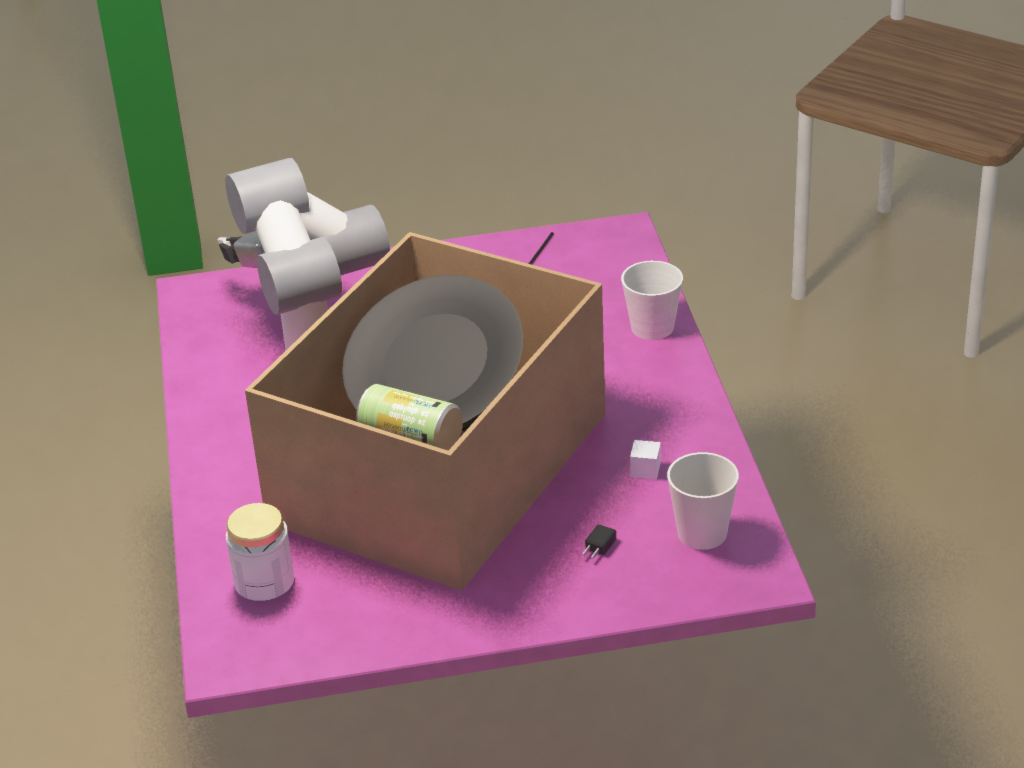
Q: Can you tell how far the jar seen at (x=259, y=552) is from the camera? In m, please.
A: 2.6
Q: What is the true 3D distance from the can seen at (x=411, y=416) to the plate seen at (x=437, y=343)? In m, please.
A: 0.2
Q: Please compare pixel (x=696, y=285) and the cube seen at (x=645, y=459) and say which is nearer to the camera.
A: cube seen at (x=645, y=459)
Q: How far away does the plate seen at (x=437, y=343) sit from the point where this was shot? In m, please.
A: 2.7
